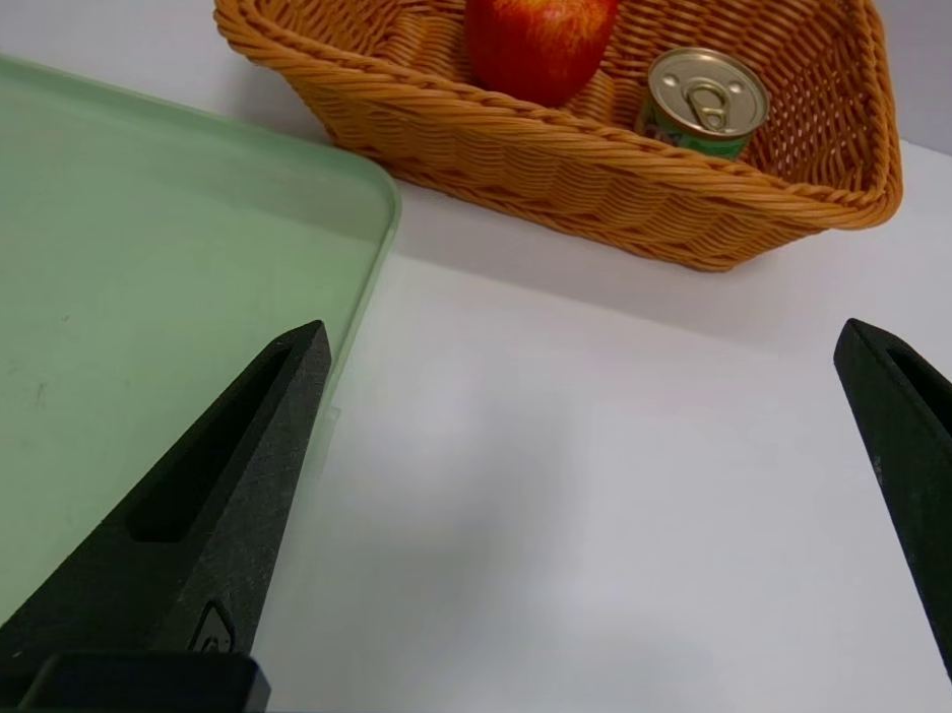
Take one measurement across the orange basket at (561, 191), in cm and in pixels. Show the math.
Actual size ≈ 26.2 cm
Edges: (330, 135), (896, 135)
Apparent size = 896 - 330 = 566 px
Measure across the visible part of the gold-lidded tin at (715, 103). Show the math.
Actual size ≈ 6.4 cm
Edges: (648, 85), (765, 117)
Apparent size = sqrt((765 - 648)^2 + (117 - 85)^2) = 121 px
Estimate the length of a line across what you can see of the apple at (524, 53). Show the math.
Actual size ≈ 7.0 cm
Edges: (468, 53), (603, 53)
Apparent size = 603 - 468 = 135 px
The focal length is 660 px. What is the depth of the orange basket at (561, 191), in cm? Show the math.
Distance from the camera = focal length * actual size / apparent size = 660 * 26.2 / 566 = 30.6 cm
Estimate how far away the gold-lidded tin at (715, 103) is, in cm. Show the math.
Distance from the camera = focal length * actual size / apparent size = 660 * 6.4 / 121 = 34.9 cm
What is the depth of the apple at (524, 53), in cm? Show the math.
Distance from the camera = focal length * actual size / apparent size = 660 * 7.0 / 135 = 34.2 cm
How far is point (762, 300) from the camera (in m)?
0.352
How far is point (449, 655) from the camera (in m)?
0.237
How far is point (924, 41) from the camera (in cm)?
39.4
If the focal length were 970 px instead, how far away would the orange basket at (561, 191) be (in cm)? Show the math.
Distance from the camera = focal length * actual size / apparent size = 970 * 26.2 / 566 = 44.9 cm
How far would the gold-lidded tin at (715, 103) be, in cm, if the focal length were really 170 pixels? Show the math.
Distance from the camera = focal length * actual size / apparent size = 170 * 6.4 / 121 = 9.0 cm
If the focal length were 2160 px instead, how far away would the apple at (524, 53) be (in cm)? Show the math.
Distance from the camera = focal length * actual size / apparent size = 2160 * 7.0 / 135 = 112.0 cm
